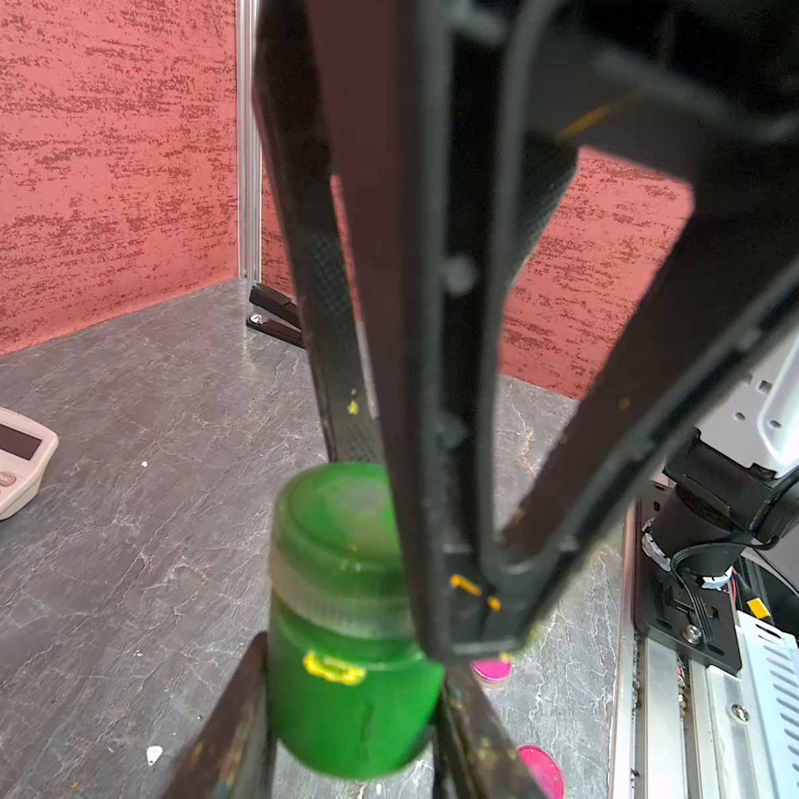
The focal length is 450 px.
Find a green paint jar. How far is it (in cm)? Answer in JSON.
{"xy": [352, 678], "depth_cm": 6.5}
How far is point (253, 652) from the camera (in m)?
0.09
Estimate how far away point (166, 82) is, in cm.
65.5
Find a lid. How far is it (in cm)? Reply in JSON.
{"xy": [335, 539], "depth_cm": 6.6}
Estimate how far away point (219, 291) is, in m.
0.81
